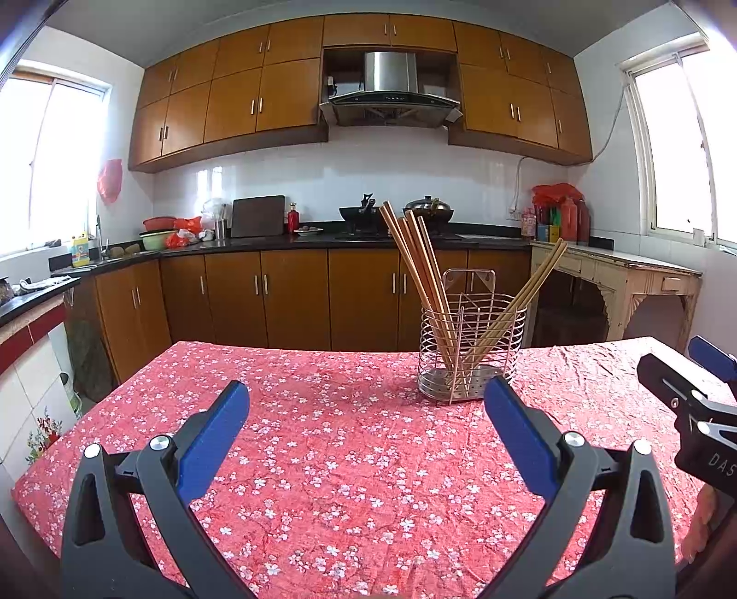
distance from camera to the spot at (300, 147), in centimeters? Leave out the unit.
185.2
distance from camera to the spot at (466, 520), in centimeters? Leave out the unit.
17.7
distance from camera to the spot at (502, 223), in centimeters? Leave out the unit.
197.0
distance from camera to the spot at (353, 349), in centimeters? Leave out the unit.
162.1
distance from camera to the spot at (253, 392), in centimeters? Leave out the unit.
37.4
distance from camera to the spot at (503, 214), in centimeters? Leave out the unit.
195.5
